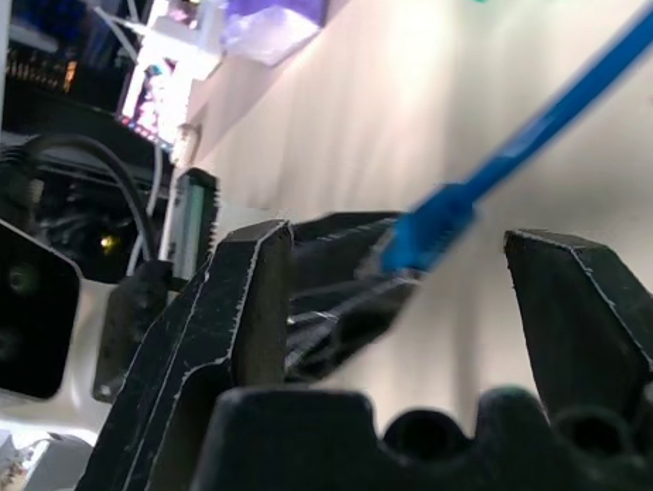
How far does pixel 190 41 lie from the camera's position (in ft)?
2.035

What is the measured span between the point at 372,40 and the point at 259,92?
0.596 feet

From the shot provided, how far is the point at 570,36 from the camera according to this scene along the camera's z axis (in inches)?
7.10

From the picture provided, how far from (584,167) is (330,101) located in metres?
0.203

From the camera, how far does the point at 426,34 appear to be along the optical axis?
0.260 m

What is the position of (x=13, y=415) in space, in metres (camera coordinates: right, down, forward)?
(-0.087, 0.047, 0.162)

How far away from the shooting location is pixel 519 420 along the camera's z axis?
0.058 m

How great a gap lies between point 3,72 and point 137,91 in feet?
1.170

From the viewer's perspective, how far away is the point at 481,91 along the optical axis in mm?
216

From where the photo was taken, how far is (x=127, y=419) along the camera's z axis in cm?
6.7

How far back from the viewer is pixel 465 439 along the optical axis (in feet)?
0.202

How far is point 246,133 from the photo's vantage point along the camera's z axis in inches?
18.77

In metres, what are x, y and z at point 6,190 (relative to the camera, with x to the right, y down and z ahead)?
(-0.098, -0.017, 0.177)

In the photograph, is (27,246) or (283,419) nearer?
(283,419)

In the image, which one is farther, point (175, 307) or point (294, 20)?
point (294, 20)

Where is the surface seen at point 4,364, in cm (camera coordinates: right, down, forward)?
(-8.5, 3.1, 15.4)

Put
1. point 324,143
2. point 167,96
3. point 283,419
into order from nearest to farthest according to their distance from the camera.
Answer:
point 283,419, point 324,143, point 167,96

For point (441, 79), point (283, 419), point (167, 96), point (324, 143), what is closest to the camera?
point (283, 419)

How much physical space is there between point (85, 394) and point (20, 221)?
5.6 centimetres

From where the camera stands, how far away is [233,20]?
0.388 meters

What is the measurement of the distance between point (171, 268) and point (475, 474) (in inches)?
5.52

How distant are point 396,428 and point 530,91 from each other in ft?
0.532

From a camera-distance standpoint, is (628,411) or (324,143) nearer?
(628,411)
